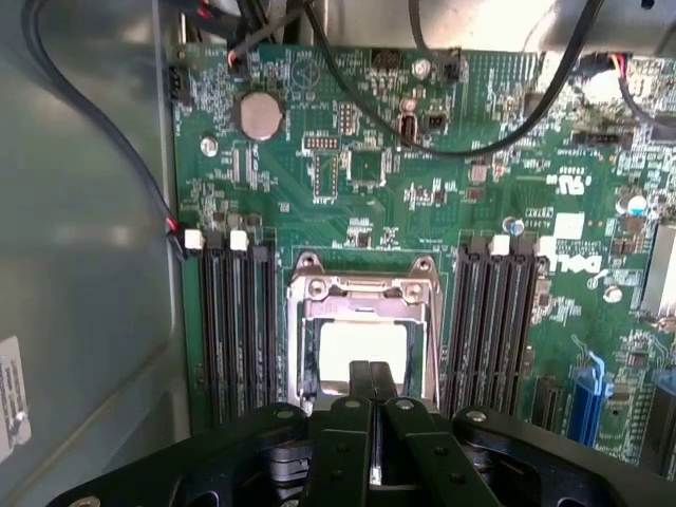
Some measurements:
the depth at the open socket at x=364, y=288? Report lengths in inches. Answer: 7.9
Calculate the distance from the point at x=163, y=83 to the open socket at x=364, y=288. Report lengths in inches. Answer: 5.1
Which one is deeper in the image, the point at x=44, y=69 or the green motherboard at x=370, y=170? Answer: green motherboard at x=370, y=170
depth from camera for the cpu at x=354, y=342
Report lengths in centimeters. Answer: 20.5
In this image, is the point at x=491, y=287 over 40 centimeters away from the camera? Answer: no
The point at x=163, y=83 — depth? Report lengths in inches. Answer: 7.1
